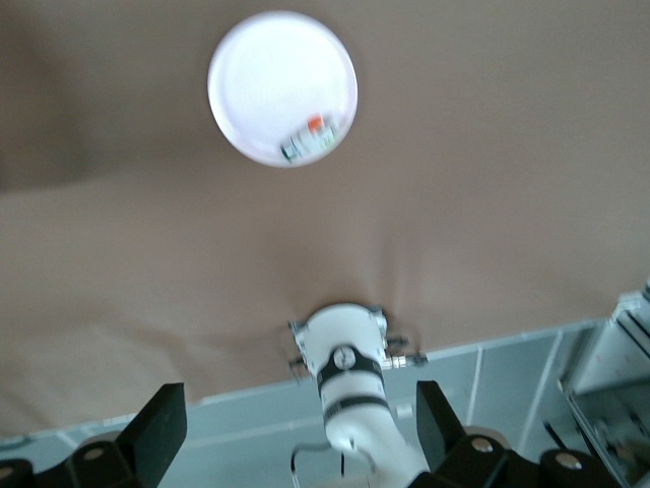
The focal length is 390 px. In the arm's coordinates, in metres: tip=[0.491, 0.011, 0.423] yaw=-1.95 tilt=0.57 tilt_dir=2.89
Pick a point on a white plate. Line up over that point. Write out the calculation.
White plate: at (280, 73)
Going straight down, the gripper lands at: (284, 81)
Error right in the picture ≈ -0.004 m
Error up in the picture ≈ 0.009 m
Picture right, in the arm's axes = (cos(yaw), sin(yaw)) = (cos(-1.95), sin(-1.95)) = (-0.370, -0.929)
Picture up, in the arm's axes = (-sin(yaw), cos(yaw)) = (0.929, -0.370)
Move = error right × picture right + error up × picture up = -0.004 × (-0.370, -0.929) + 0.009 × (0.929, -0.370) = (0.010, 0.000) m
Target = tip + move = (0.491, 0.011) + (0.010, 0.000) = (0.501, 0.011) m
Distance to move = √(0.010² + 0.000²) = 0.010 m
Lined up before the move (within 0.02 m)? 0.010 < 0.02, so yes
